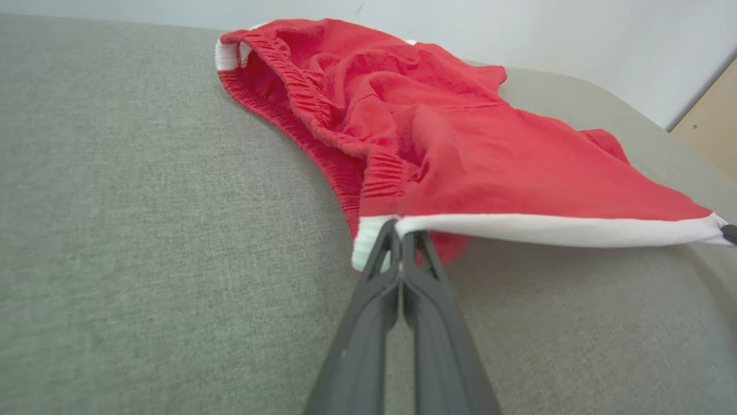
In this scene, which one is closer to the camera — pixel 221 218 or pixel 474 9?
pixel 221 218

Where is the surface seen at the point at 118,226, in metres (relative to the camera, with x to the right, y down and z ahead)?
(-0.097, 0.007, 0.136)

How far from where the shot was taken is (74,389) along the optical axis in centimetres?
10.2

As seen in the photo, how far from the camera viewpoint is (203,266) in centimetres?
13.4

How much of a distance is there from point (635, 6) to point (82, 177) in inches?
37.87

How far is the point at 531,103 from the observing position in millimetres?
370

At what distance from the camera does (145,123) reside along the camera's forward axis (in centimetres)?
17.7

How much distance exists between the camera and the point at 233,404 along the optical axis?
11.0 centimetres

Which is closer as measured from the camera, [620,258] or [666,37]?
[620,258]

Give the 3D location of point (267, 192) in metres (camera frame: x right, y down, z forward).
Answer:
(-0.048, -0.007, 0.165)

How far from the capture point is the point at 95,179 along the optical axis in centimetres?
14.7

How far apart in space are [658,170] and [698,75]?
1.018 metres

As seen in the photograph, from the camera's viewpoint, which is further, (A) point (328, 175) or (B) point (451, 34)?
(B) point (451, 34)

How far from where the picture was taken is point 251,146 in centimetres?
18.4

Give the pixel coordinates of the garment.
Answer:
(452, 150)

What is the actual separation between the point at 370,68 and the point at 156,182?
0.160 meters

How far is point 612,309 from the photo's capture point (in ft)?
0.580

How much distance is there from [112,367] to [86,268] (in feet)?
0.124
